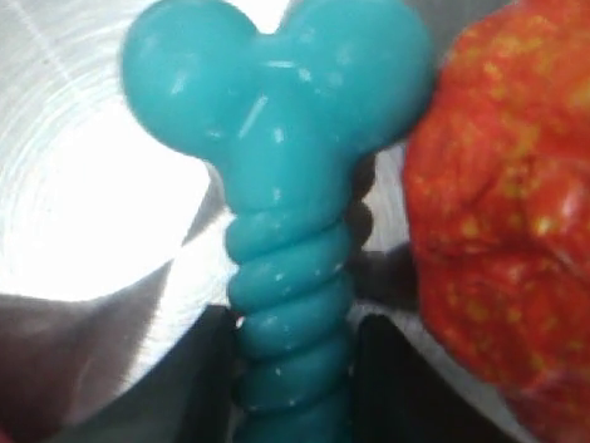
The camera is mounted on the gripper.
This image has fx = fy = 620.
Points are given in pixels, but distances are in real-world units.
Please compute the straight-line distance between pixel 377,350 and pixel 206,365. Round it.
3 centimetres or so.
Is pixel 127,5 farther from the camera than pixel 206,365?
Yes
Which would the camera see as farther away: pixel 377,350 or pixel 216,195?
I'd go with pixel 216,195.
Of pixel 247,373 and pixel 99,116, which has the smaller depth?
That's pixel 247,373.
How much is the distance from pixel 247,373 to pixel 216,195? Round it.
Looks like 4 centimetres.
